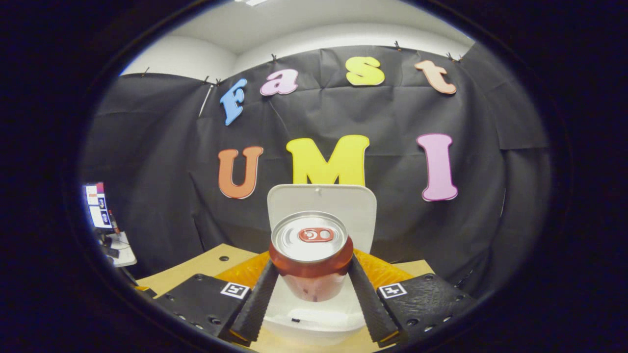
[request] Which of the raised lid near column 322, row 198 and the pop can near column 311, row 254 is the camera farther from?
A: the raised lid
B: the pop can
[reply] A
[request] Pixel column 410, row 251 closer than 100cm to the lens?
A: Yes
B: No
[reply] A
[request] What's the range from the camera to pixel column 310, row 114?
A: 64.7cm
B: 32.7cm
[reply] A
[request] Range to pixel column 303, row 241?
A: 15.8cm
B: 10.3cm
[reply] B
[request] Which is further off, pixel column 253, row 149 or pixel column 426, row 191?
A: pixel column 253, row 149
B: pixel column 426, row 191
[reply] A
